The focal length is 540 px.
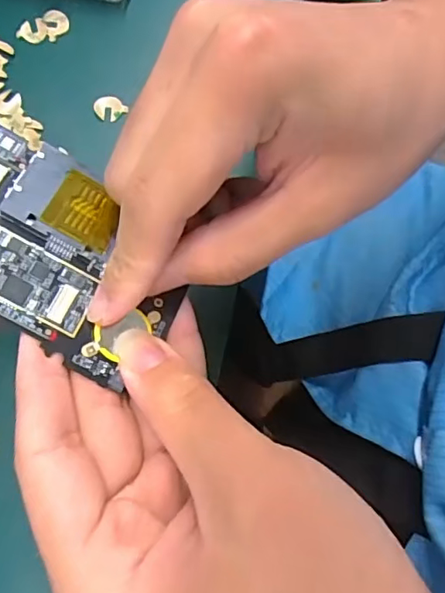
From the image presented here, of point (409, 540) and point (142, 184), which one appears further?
point (409, 540)

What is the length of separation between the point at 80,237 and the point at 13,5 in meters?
0.242

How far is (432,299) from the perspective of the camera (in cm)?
39.1

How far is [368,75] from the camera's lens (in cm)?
15.0

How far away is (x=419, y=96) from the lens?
16.4cm

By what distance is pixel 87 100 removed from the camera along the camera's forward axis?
1.056ft

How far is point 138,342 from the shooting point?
17.9 cm

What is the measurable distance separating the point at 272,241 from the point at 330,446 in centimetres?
32.0

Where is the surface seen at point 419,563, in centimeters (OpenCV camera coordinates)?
(11.7, 15.9, 34.4)

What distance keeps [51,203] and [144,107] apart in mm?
49

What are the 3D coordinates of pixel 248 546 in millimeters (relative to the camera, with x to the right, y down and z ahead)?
(6, 63, 141)

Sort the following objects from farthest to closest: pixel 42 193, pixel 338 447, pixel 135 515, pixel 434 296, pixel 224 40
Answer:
pixel 338 447 > pixel 434 296 > pixel 42 193 > pixel 135 515 > pixel 224 40

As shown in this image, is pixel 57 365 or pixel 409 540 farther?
pixel 409 540

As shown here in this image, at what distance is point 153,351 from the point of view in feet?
0.582

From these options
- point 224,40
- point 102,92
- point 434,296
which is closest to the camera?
point 224,40

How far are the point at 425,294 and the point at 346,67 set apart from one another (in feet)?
0.919

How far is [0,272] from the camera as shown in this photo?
173mm

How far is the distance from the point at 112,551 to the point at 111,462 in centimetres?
3.0

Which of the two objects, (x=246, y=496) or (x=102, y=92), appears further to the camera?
(x=102, y=92)

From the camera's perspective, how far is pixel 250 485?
5.68 inches

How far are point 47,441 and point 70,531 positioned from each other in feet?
0.085

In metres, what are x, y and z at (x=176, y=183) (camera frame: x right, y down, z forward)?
(-0.013, -0.031, 0.146)

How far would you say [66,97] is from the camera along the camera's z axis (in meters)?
0.321
